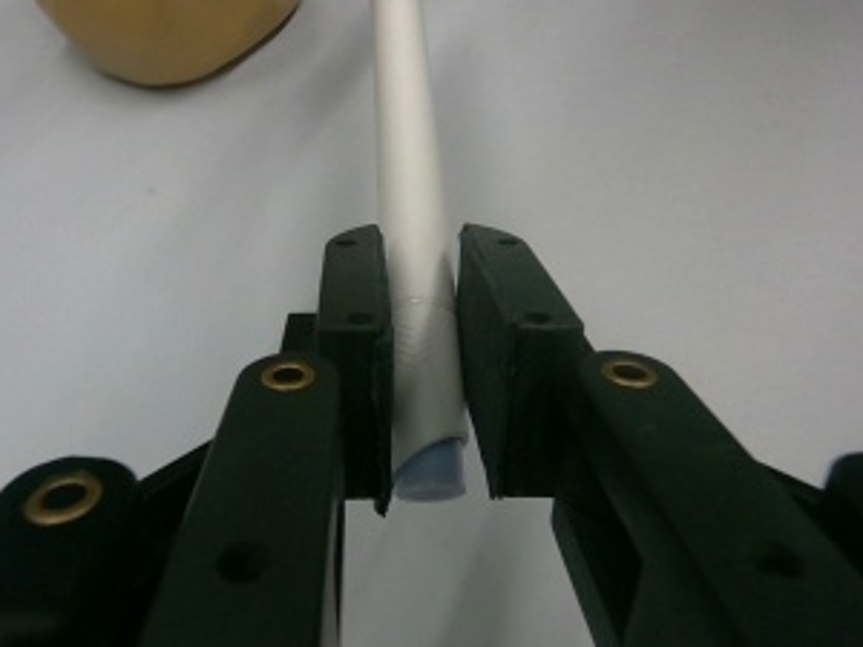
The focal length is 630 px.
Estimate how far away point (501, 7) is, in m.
0.211
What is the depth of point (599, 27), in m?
0.204
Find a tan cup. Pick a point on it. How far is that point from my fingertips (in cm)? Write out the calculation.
Where the fingertips would meet: pixel (403, 281), depth ≈ 10.8 cm
Tan cup: pixel (165, 18), depth ≈ 16.7 cm
Ahead = object depth - fingertip depth = 16.7 - 10.8 = 5.9 cm
Right of the fingertips ≈ -6.1 cm
Down from the fingertips ≈ -7.3 cm
Straight-line distance = sqrt(ahead^2 + right^2 + down^2) = sqrt(5.9^2 + (-6.1)^2 + (-7.3)^2) = 11.2 cm
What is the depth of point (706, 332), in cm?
14.3
